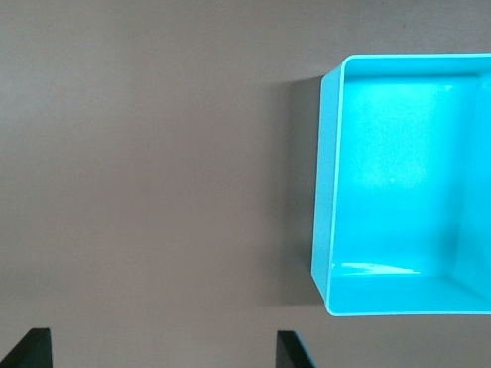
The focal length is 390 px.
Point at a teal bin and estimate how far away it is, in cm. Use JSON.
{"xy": [412, 212], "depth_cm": 50.8}
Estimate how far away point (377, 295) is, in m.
0.477
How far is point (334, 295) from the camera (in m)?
0.485
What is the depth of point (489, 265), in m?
0.457
